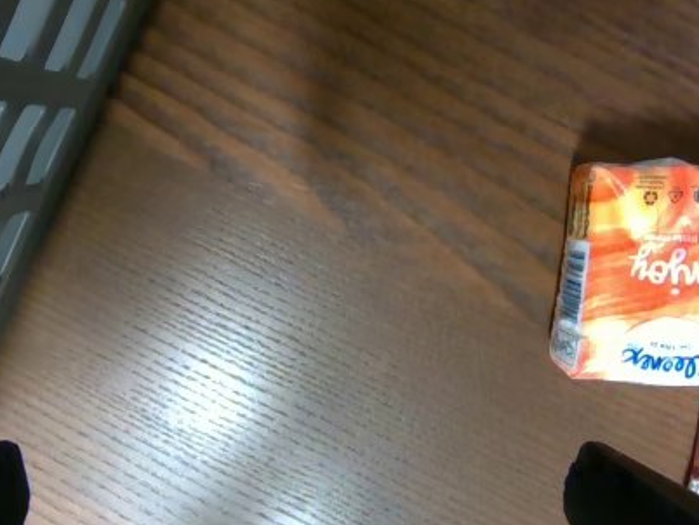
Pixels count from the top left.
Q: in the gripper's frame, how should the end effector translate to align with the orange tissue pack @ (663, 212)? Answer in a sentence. Shift it 0.122 m right and 0.009 m up.
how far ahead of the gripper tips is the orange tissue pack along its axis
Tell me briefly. 0.104 m ahead.
